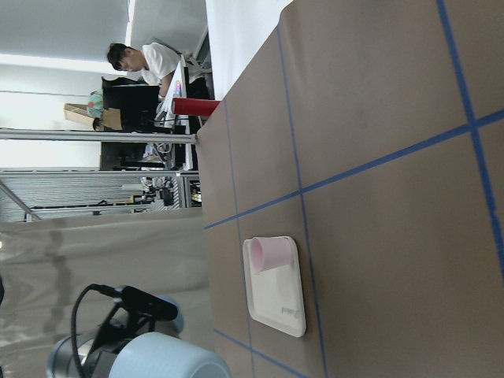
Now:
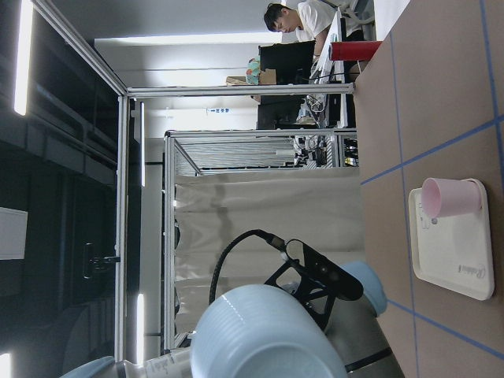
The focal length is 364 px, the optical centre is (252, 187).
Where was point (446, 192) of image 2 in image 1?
[267, 249]
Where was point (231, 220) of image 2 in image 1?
[70, 268]
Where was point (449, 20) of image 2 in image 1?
[267, 104]
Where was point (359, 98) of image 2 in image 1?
[200, 150]
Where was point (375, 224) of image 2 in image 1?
[217, 267]
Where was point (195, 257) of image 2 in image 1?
[24, 316]
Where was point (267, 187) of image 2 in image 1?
[111, 231]
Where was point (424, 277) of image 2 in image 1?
[257, 318]
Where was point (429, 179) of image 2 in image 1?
[255, 238]
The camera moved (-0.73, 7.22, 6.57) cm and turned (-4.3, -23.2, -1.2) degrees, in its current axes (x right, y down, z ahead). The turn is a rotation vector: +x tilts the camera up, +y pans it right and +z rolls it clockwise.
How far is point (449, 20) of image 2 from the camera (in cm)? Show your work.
Match in image 1: (267, 104)
Lens distortion: small
Without the rotation = (267, 104) rotated by (4.3, 23.2, 1.2) degrees = (431, 65)
Disparity in y = 65 − 20 = 45 px
Pixels from centre = 65 − 187 = -122 px
Depth = (focal length × move down − pixels from centre × move ahead) / disparity = (364 × 7.22 − (-122) × 6.57) / 45 = (2628.08 − (-801.54)) / 45 = 3429.62 / 45 = 76.2 cm
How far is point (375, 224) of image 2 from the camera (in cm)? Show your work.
Match in image 1: (217, 267)
Lens distortion: small
Without the rotation = (217, 267) rotated by (4.3, 23.2, 1.2) degrees = (366, 242)
Disparity in y = 242 − 224 = 18 px
Pixels from centre = 242 − 187 = 55 px
Depth = (focal length × move down − pixels from centre × move ahead) / disparity = (364 × 7.22 − 55 × 6.57) / 18 = (2628.08 − 361.35) / 18 = 2266.73 / 18 = 125.9 cm
